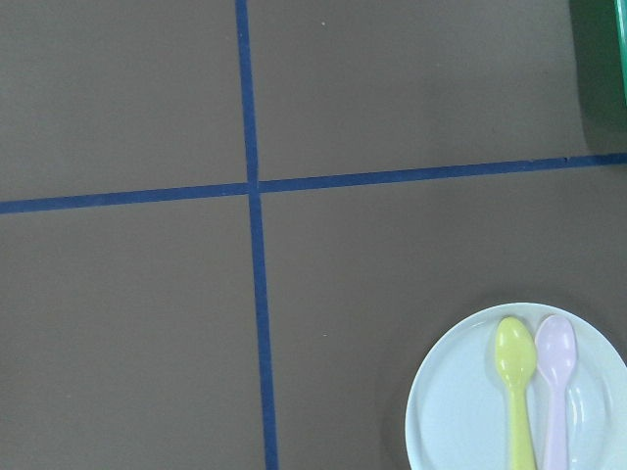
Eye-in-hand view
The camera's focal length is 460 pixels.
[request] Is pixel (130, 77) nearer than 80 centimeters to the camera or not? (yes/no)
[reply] yes
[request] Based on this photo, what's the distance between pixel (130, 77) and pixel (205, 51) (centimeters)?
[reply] around 6.4 centimeters
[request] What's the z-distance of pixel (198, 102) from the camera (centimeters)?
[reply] around 37.1 centimeters
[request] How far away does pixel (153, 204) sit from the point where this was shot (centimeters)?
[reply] around 36.2 centimeters
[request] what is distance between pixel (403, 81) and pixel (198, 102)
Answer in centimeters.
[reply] around 17.0 centimeters
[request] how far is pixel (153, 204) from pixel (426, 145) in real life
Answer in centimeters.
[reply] around 22.7 centimeters
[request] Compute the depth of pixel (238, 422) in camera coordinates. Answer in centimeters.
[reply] around 35.1 centimeters
